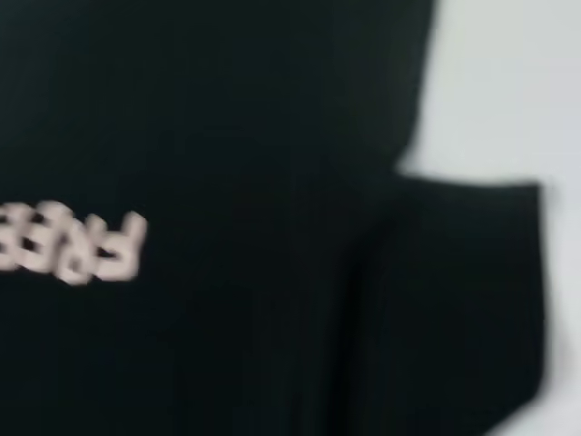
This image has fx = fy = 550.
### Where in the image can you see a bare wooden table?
bare wooden table not visible

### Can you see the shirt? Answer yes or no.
yes

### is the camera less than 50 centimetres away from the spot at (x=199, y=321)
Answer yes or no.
yes

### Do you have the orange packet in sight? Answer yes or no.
no

